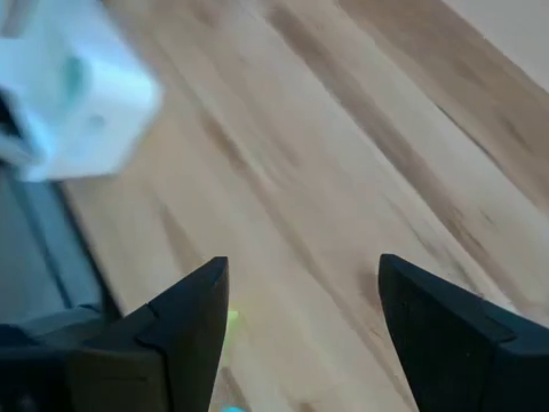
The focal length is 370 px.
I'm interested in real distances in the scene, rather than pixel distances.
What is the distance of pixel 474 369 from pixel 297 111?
0.244m

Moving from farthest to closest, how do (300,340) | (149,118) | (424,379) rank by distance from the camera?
(149,118)
(300,340)
(424,379)

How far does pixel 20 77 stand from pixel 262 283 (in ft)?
1.198

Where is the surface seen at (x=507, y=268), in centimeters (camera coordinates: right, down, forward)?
(13.6, 3.7, 21.6)

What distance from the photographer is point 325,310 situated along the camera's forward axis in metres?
0.277

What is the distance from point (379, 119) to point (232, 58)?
0.464 feet

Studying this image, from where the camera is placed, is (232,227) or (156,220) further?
(156,220)

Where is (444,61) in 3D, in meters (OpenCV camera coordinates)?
(0.106, -0.090, 0.232)

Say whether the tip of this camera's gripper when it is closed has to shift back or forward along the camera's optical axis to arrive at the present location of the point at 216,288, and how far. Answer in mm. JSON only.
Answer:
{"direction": "back", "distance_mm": 21}

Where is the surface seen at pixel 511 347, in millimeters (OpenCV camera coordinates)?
(37, 22, 57)

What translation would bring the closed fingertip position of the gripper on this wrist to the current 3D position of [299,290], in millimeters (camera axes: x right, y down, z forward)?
(9, 46, 179)

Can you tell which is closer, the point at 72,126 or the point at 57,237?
the point at 72,126

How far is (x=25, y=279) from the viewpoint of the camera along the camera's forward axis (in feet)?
7.070

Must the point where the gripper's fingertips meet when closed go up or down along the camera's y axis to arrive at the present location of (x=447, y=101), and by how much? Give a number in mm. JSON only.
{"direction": "up", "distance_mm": 84}

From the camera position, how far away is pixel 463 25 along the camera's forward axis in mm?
226

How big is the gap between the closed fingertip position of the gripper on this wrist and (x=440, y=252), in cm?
15.8

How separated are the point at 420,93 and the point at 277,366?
0.231 m

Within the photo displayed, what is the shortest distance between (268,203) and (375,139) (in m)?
0.098

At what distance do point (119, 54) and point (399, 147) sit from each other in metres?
0.266

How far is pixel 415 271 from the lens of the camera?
93 millimetres

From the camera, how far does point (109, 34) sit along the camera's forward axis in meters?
0.358

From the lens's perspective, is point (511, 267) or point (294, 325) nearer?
point (511, 267)

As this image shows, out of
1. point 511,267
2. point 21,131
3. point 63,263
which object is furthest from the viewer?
point 63,263

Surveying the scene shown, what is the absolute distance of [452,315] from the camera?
0.227 ft

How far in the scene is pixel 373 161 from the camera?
256mm

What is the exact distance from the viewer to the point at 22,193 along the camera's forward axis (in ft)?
7.168

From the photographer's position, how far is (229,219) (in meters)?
0.322
